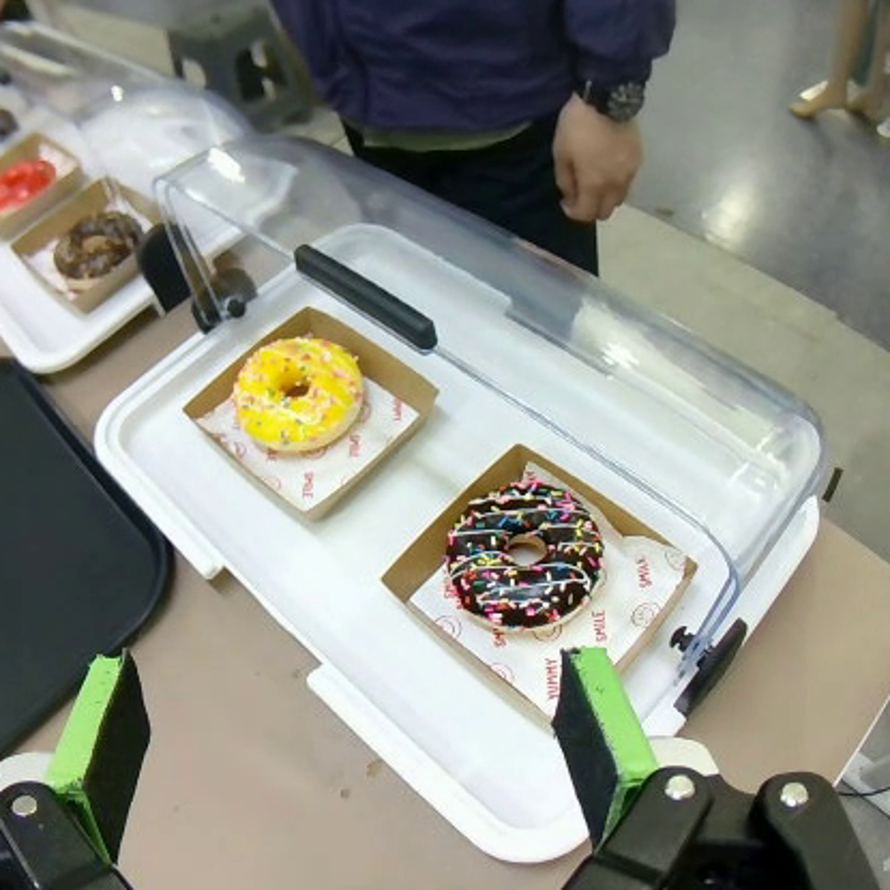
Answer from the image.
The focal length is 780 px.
Comparing how far the white display tray near column 477, row 755 and the yellow donut near column 301, row 387 are from the camera, the nearer is the white display tray.
The range from the camera to the white paper near column 644, row 569 is 0.443 m.
Taking depth into account, the white display tray near column 477, row 755 and the yellow donut near column 301, row 387 are 0.286 m apart.
The z-distance from the camera to the sprinkled donut near column 535, row 515 is 0.455 m.
The width across the sprinkled donut near column 535, row 515 works out to 0.091 m.
The yellow donut near column 301, row 387 is approximately 0.093 m in width.
